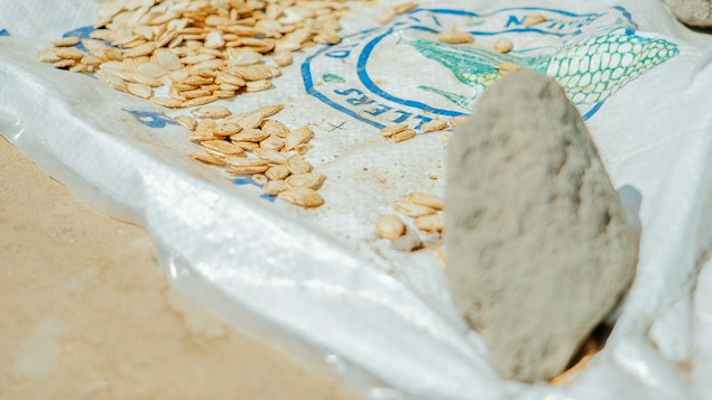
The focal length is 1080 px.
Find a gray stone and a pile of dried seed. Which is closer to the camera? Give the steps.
Gray stone: at (533, 229), depth ≈ 41.5 cm
Pile of dried seed: at (229, 46), depth ≈ 66.9 cm
Comparison: 41.5 < 66.9
Closer: gray stone
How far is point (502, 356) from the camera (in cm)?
40.3
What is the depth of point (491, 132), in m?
0.43
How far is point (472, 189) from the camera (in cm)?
42.6
